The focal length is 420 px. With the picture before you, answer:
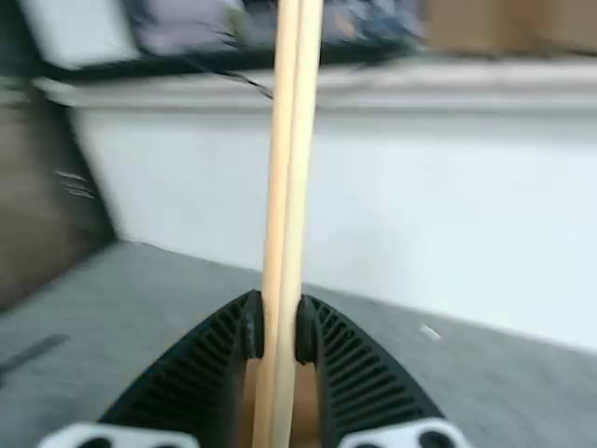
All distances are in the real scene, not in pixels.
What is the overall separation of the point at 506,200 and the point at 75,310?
54.4cm

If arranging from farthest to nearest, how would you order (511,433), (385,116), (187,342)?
(385,116) → (511,433) → (187,342)

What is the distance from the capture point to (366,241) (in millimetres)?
490

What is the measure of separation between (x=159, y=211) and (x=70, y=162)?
0.160 metres

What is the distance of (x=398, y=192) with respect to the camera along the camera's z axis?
1.446 feet

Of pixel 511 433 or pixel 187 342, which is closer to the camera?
pixel 187 342

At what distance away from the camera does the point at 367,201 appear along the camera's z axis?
18.31 inches

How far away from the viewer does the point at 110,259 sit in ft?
2.238

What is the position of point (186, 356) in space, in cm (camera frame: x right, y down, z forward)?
(-2.8, 2.9, 9.5)

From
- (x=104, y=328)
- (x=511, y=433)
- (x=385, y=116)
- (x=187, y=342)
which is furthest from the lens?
(x=104, y=328)

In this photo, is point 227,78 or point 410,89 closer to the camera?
point 410,89

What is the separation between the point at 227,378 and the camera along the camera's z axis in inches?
3.53

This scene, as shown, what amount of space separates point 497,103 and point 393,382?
30.9 cm

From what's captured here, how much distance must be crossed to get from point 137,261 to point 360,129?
0.430 metres

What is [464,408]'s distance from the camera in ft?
1.218

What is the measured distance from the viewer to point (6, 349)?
0.511m

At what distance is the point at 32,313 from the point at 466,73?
605 millimetres

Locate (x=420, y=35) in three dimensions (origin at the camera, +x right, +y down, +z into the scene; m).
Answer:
(0.094, -0.161, 0.357)

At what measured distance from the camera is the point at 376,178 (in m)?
0.447

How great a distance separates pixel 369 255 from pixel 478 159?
16.9cm

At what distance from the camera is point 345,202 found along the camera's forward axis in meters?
0.480

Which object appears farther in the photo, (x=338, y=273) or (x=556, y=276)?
(x=338, y=273)

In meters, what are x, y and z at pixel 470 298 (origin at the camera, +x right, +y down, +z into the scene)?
(0.173, 0.079, 0.453)
